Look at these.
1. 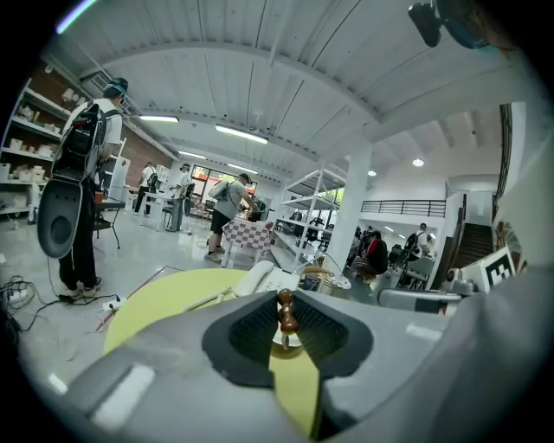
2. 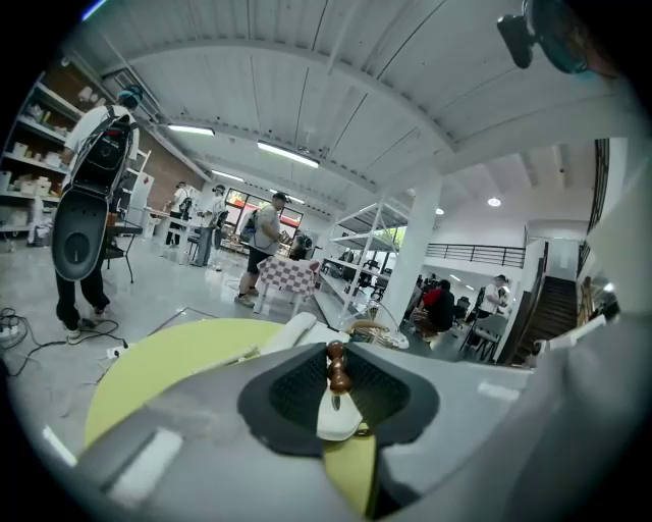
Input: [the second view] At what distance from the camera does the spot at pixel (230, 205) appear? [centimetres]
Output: 431 cm
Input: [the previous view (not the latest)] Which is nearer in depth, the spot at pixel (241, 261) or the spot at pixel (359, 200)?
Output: The spot at pixel (359, 200)
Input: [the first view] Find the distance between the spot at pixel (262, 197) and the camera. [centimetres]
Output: 480 cm
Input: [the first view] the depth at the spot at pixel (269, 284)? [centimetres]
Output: 39 cm
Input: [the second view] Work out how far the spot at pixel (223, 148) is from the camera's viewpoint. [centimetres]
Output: 292 cm
